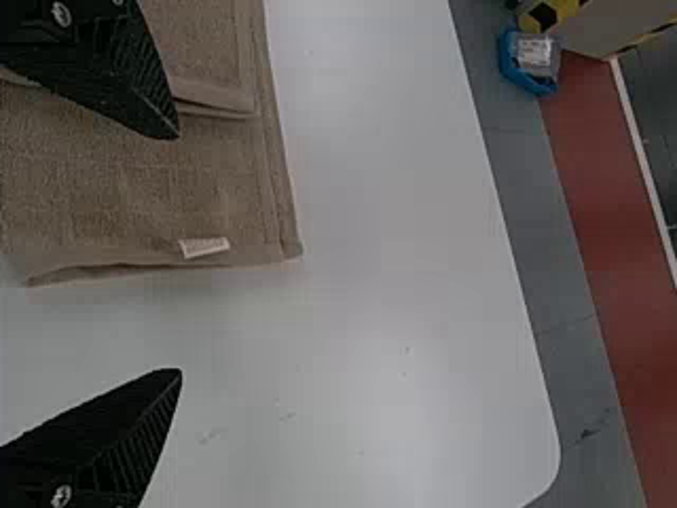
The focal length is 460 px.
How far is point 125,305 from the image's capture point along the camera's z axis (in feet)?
0.896

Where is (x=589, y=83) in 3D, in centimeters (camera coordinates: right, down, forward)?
(133.3, -90.6, 235.6)

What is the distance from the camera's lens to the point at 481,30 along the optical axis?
193.5cm

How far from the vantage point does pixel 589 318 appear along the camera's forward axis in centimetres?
190.6

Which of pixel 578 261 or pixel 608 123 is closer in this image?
pixel 578 261

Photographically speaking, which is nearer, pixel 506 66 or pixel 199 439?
pixel 199 439

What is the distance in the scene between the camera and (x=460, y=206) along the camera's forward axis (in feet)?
1.428

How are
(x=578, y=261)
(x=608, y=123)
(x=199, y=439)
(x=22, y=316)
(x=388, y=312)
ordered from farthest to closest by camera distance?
(x=608, y=123), (x=578, y=261), (x=388, y=312), (x=199, y=439), (x=22, y=316)

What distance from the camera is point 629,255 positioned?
221.8 centimetres

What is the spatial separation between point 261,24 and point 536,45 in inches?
75.67

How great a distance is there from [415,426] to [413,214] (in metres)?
0.176

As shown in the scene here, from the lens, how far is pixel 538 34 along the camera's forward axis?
191.7 cm

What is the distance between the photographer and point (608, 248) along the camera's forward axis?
2123 mm

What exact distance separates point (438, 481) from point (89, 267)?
11.50 inches

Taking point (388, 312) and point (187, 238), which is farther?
point (388, 312)

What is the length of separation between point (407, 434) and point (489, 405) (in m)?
0.095

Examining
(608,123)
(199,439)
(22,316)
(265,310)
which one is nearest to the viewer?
(22,316)

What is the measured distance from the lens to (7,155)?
25.0 centimetres

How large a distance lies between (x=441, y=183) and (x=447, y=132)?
5.9cm

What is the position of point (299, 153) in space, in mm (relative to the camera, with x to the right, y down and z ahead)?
(-30, -78, 357)

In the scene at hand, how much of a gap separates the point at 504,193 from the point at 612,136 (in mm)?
1085

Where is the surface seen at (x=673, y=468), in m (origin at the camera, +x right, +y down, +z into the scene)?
(1.540, 0.988, 2.016)

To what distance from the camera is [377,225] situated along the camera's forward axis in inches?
14.99
